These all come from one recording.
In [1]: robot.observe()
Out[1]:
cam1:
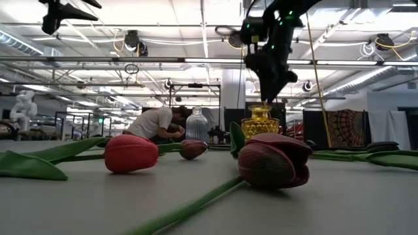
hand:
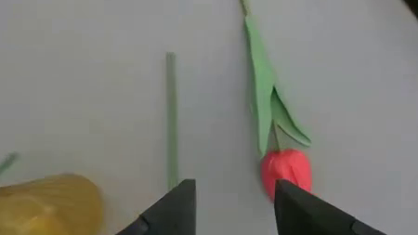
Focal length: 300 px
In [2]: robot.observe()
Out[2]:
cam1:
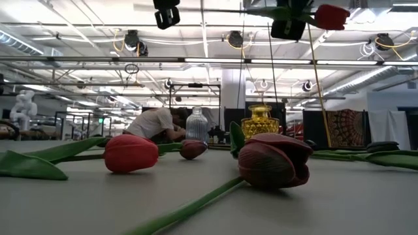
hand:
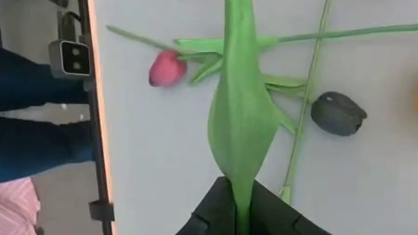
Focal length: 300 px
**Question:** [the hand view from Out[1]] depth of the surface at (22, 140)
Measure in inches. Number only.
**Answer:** 9.2

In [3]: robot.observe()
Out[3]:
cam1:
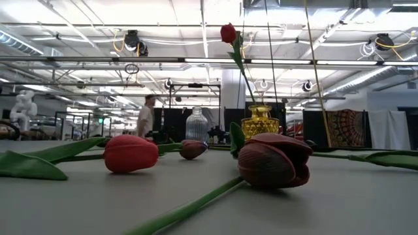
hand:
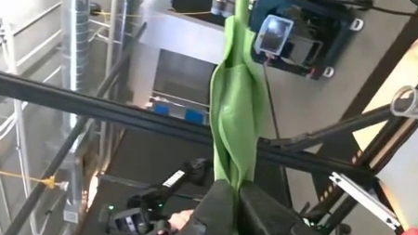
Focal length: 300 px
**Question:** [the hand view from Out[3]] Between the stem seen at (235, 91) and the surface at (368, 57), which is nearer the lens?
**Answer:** stem seen at (235, 91)

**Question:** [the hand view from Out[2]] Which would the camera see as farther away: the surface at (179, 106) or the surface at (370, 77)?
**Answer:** surface at (179, 106)

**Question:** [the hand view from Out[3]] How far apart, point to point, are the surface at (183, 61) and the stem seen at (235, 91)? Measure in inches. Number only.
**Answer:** 201.7

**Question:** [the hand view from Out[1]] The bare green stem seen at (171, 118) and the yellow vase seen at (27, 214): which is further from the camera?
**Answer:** bare green stem

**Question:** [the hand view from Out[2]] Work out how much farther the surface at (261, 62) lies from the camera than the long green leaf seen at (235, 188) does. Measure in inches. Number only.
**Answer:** 9.1

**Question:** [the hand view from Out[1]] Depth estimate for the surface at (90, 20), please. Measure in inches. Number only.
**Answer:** 9.2

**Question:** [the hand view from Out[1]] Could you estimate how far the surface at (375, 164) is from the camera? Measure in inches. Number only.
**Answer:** 9.1

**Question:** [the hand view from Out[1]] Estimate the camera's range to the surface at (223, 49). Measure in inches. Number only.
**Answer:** 9.2

